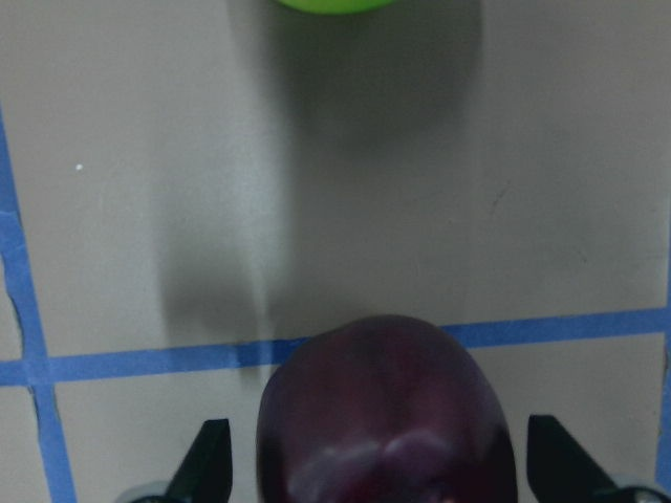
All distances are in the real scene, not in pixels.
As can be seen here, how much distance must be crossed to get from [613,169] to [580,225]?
2.2 cm

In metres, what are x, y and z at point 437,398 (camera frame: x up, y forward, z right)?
(-0.036, 0.122, 0.025)

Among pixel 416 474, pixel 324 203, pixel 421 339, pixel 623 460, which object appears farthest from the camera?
pixel 623 460

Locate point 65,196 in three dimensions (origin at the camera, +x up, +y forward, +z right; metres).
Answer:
(0.019, 0.160, -0.090)

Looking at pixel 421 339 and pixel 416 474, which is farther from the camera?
pixel 421 339

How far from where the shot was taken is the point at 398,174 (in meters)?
0.16

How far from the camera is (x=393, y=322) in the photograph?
151 mm

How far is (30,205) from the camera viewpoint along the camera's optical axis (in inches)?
6.29

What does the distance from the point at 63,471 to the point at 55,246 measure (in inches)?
3.34

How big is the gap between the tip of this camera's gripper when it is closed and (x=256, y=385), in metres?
0.05

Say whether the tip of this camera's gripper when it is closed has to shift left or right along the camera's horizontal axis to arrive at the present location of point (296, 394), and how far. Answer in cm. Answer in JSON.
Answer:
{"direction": "left", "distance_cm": 2.4}

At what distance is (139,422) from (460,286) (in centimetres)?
12.6

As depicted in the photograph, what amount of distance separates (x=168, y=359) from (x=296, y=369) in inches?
2.18

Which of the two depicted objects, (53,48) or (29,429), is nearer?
(53,48)

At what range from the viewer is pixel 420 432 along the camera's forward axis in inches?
4.56

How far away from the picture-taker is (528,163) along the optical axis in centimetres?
16.6

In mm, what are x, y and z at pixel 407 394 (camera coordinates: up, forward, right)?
(-35, 121, 17)

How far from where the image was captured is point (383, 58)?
6.16 inches

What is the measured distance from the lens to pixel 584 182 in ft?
0.55

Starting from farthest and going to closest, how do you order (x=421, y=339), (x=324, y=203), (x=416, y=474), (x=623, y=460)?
(x=623, y=460), (x=324, y=203), (x=421, y=339), (x=416, y=474)

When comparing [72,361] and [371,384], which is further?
[72,361]

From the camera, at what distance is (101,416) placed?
176 mm

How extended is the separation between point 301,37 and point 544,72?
0.08 metres

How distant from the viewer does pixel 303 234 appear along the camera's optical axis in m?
0.17

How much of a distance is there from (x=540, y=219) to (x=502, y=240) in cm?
1.5

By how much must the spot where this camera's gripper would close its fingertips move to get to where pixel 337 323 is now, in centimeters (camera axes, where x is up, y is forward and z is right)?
(3.3, 1.3, -1.3)

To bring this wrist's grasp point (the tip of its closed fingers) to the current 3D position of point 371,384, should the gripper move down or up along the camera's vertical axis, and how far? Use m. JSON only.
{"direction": "up", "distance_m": 0.024}
